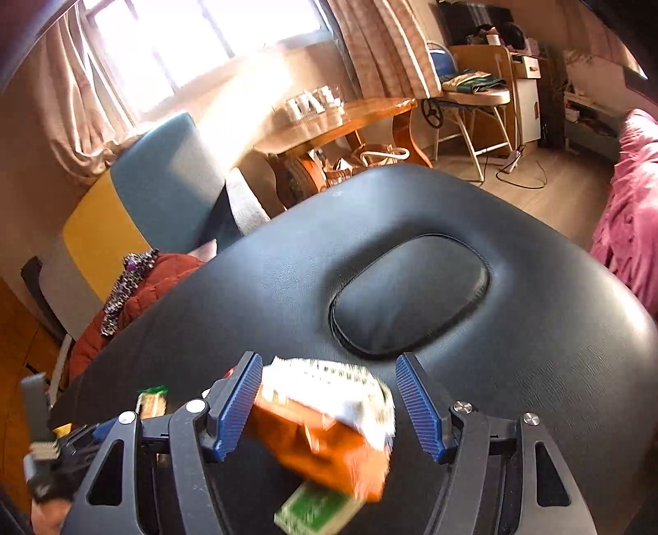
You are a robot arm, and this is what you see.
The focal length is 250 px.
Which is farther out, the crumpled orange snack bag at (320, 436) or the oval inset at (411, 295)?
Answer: The oval inset.
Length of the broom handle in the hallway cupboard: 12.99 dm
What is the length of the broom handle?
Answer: The broom handle is 12.99 dm long.
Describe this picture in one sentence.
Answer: A gripper's two jaws with blue pads reach over a black padded surface holding an orange and white packet, in a sunlit room with a colour-block chair, a small wooden table and curtains.
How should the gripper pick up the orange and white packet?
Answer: Gently, with a light squeeze.
